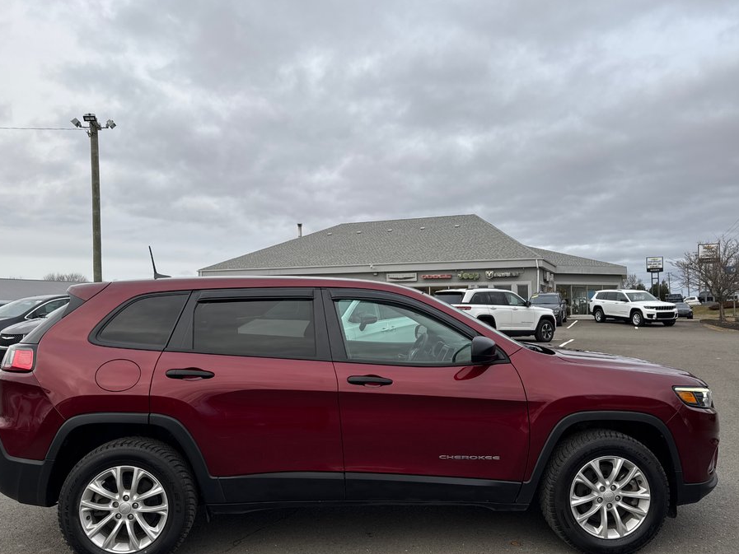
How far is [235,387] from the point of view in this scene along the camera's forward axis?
131 inches

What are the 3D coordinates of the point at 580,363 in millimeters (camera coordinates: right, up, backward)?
(1311, -541, -3606)

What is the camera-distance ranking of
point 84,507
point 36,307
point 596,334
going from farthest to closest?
point 596,334, point 36,307, point 84,507

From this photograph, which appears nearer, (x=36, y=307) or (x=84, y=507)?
(x=84, y=507)

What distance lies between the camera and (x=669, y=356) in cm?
1426

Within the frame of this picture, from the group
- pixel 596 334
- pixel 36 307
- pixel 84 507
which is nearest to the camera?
pixel 84 507

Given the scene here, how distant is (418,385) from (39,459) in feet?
7.32

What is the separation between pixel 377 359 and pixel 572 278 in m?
49.1

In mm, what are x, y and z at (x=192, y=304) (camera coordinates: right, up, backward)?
(-1115, -173, -3612)

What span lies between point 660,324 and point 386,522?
101 ft

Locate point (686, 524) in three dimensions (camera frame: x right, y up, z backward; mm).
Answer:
(2140, -1677, -3905)

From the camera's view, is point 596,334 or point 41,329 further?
point 596,334

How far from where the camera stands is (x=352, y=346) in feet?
11.5

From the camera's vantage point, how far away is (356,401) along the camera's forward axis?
3327 millimetres

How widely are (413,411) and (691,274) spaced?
3749 centimetres

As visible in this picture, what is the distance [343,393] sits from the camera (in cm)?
333

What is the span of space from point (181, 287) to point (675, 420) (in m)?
3.15

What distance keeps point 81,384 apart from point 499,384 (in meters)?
2.43

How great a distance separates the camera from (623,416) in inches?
136

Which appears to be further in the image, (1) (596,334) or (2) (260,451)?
(1) (596,334)

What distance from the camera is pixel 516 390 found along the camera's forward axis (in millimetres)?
3390

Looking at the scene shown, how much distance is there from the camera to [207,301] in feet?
11.9

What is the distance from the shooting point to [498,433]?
11.0 feet
